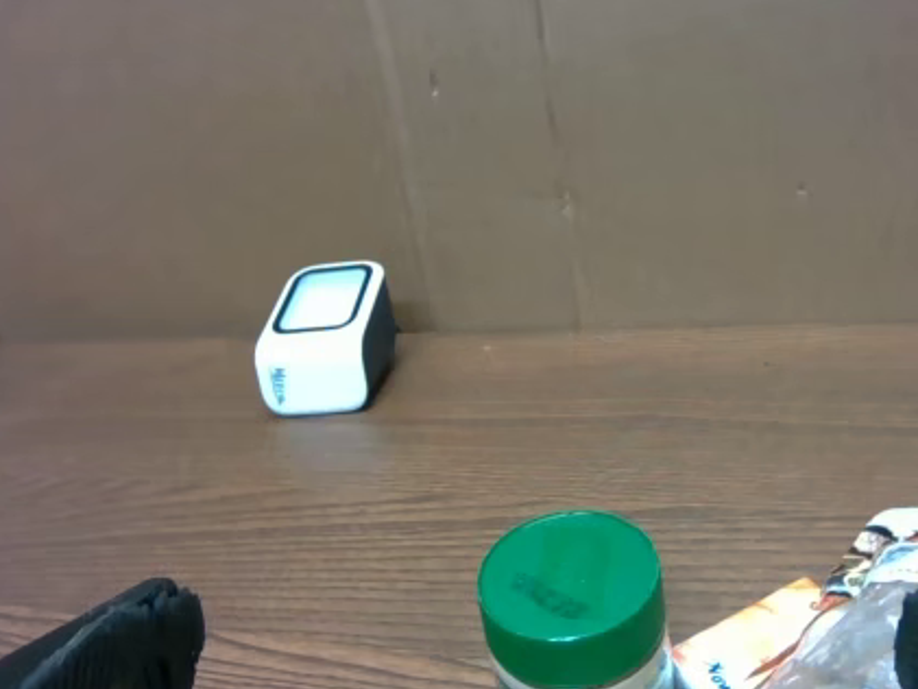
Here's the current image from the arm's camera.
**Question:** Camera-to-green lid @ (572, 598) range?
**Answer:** Roughly 241 mm

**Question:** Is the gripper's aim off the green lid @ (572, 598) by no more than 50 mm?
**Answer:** No

